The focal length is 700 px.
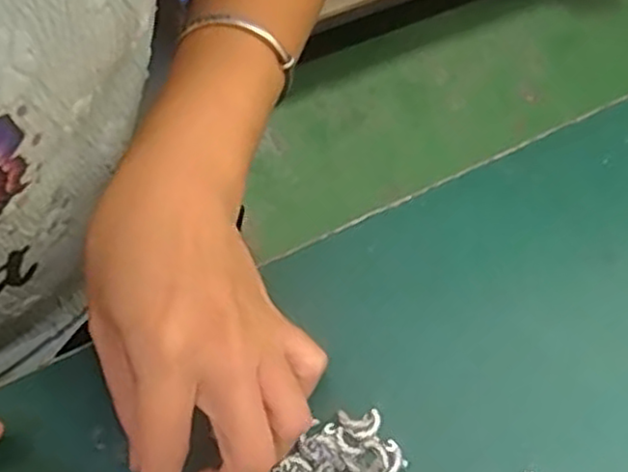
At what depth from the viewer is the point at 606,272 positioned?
12.45 inches

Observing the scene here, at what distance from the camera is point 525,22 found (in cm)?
130.8

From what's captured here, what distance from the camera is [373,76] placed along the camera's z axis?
1263 millimetres

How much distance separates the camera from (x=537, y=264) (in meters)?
0.318

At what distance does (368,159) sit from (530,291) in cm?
88.2

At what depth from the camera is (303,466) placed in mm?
274

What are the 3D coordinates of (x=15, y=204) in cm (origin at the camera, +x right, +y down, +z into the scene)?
(-10.6, -1.2, 25.1)

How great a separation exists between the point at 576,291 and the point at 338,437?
12.7cm

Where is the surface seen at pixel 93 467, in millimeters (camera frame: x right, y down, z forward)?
(-85, 89, 276)

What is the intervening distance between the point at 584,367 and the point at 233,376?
0.508 feet

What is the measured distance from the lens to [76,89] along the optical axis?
24.7 cm

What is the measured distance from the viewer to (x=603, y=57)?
4.186ft

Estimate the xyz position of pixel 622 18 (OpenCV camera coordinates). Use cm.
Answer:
(59.6, -42.0, 130.9)

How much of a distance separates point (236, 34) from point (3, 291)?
15.4 cm

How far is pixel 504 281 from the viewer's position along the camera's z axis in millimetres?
315

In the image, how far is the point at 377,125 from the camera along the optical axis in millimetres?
1189

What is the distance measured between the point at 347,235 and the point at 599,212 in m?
0.121

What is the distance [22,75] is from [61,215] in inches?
3.74
